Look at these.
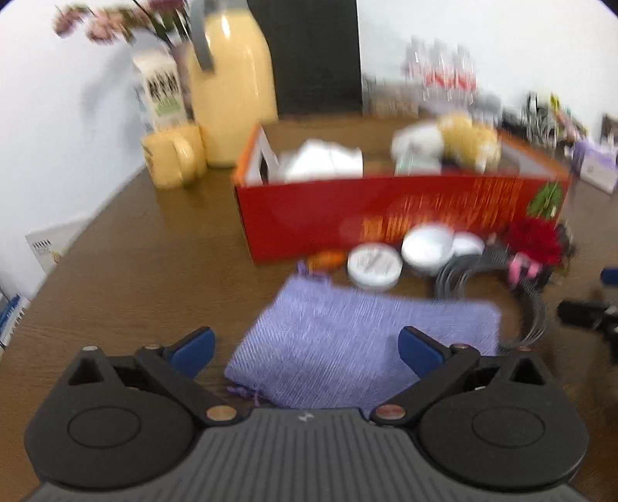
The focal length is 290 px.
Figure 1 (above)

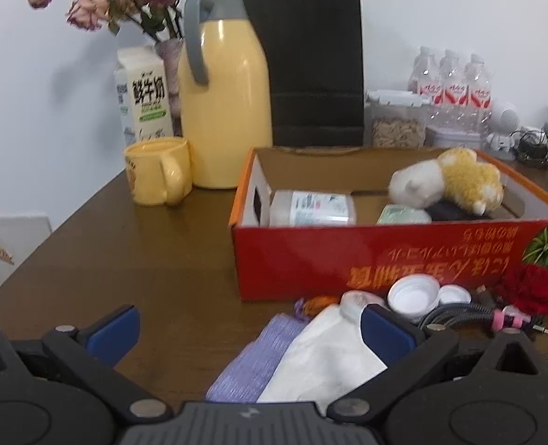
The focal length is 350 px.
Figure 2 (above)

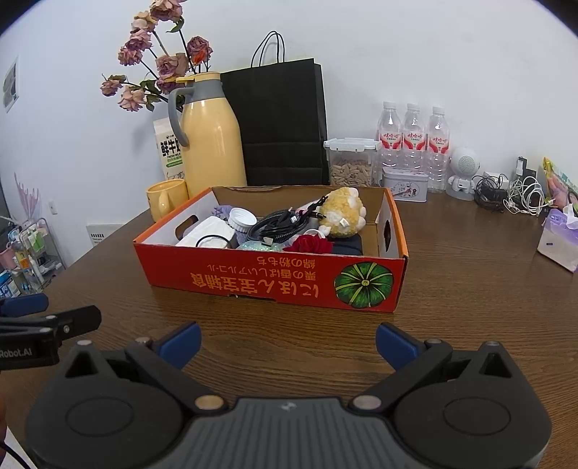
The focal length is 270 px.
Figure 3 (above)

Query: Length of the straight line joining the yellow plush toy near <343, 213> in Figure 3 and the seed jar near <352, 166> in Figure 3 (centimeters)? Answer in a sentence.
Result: A straight line from the yellow plush toy near <343, 213> in Figure 3 to the seed jar near <352, 166> in Figure 3 would be 28.8 cm long.
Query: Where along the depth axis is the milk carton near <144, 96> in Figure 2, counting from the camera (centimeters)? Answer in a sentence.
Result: As far as I can tell, the milk carton near <144, 96> in Figure 2 is 52.7 cm from the camera.
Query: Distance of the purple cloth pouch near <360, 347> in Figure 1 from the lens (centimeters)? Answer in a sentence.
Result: As far as I can tell, the purple cloth pouch near <360, 347> in Figure 1 is 15.5 cm from the camera.
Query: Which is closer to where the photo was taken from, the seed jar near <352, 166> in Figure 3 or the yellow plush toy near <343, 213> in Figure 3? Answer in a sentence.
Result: Looking at the seed jar near <352, 166> in Figure 3 and the yellow plush toy near <343, 213> in Figure 3, what sits nearer the lens is the yellow plush toy.
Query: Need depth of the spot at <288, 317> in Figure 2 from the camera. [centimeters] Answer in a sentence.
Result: The camera sees the spot at <288, 317> in Figure 2 at a depth of 24.7 cm.
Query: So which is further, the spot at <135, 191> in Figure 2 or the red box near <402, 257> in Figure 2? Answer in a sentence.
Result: Of the spot at <135, 191> in Figure 2 and the red box near <402, 257> in Figure 2, the more remote from the camera is the spot at <135, 191> in Figure 2.
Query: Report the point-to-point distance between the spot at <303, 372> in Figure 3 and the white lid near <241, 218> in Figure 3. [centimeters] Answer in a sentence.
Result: The distance of the spot at <303, 372> in Figure 3 from the white lid near <241, 218> in Figure 3 is about 23.3 cm.
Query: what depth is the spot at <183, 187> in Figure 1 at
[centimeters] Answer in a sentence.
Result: From where the picture was taken, the spot at <183, 187> in Figure 1 is about 38.8 cm away.
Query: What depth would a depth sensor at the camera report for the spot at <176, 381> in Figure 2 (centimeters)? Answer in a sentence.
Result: Looking through the camera, the spot at <176, 381> in Figure 2 is about 20.8 cm away.
